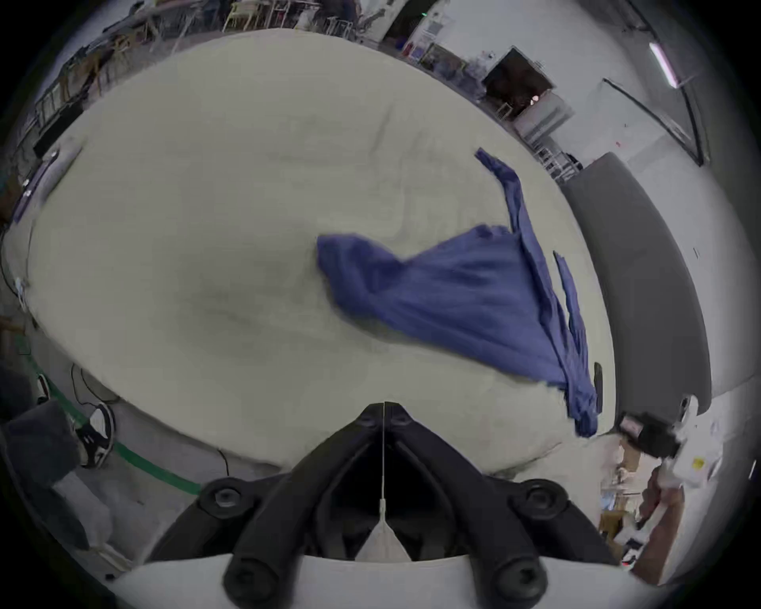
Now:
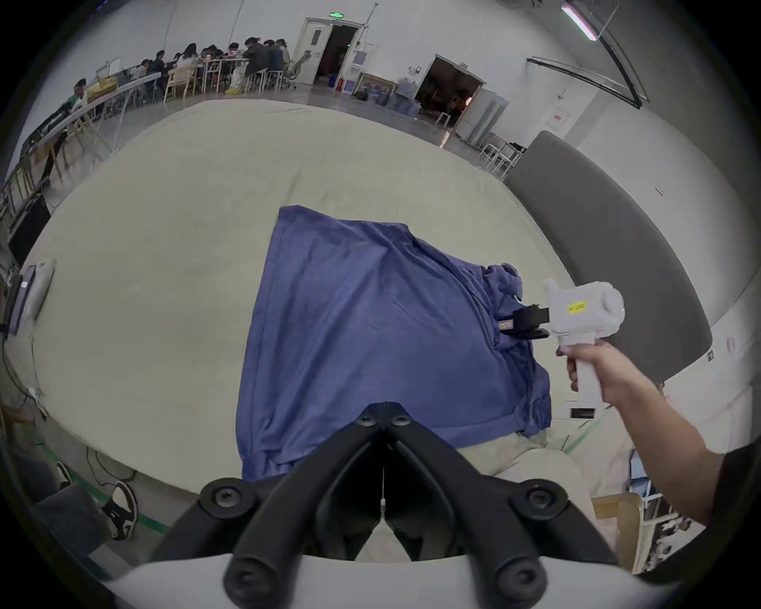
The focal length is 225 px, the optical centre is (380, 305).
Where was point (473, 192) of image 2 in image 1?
[539, 188]
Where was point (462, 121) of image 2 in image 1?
[523, 117]
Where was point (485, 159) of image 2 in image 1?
[539, 162]
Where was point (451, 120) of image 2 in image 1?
[512, 113]
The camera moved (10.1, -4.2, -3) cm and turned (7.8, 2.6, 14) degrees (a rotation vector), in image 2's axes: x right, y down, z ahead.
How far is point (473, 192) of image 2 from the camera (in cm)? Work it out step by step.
Match in image 1: (539, 188)
Lens distortion: too large to triangulate
Depth by eye ≈ 79.9 cm
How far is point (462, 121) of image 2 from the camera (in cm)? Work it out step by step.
Match in image 1: (523, 117)
Lens distortion: too large to triangulate
Depth by eye ≈ 484.0 cm
